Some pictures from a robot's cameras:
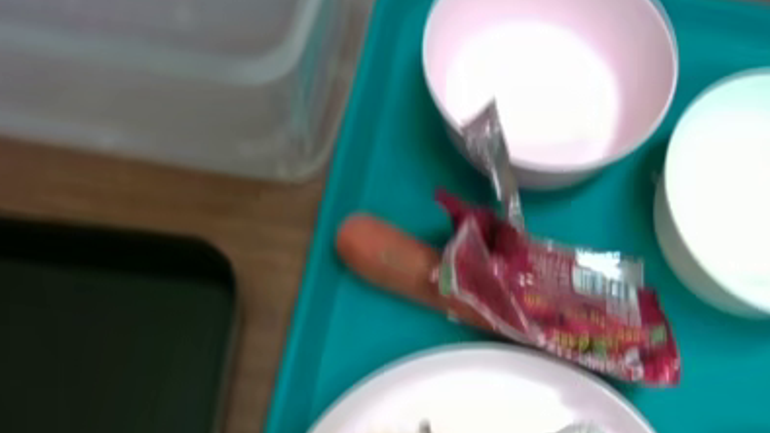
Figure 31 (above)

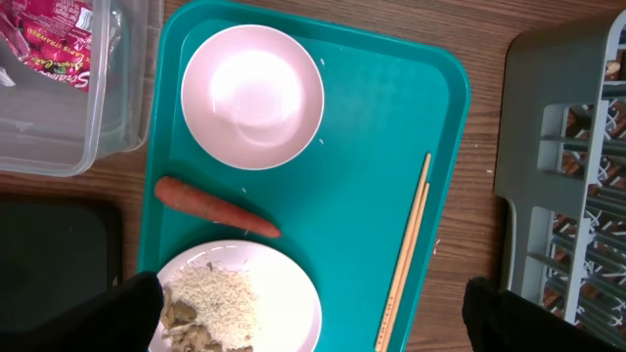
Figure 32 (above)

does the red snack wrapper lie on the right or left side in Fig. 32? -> left
